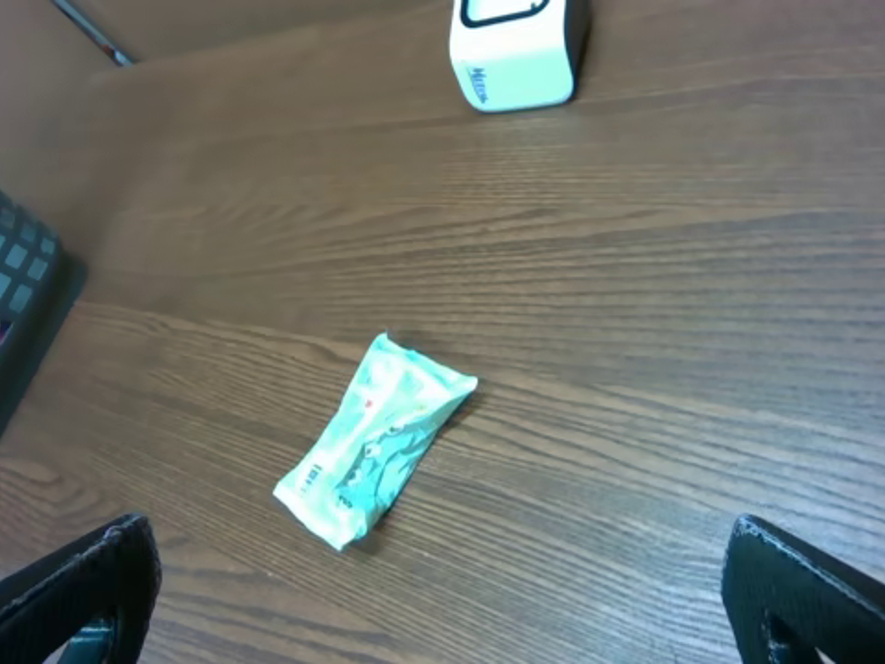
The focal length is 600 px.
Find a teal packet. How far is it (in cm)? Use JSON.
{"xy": [338, 491], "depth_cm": 34.6}
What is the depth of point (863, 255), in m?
0.305
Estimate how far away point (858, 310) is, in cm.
29.5
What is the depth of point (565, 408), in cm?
34.0
